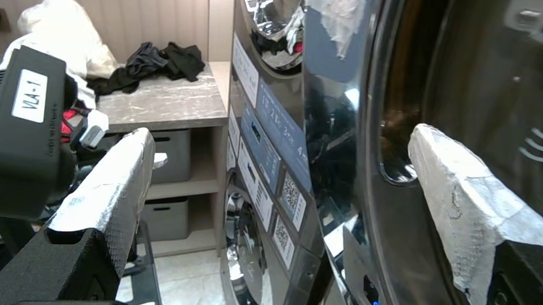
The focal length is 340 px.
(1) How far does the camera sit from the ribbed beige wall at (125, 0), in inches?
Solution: 53.2 inches
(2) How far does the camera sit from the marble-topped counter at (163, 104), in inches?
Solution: 50.2 inches
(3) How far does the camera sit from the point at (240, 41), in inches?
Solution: 35.2 inches
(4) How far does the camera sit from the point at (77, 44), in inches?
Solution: 46.9 inches
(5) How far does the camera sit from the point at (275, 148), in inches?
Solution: 28.7 inches
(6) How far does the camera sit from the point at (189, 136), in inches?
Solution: 53.6 inches
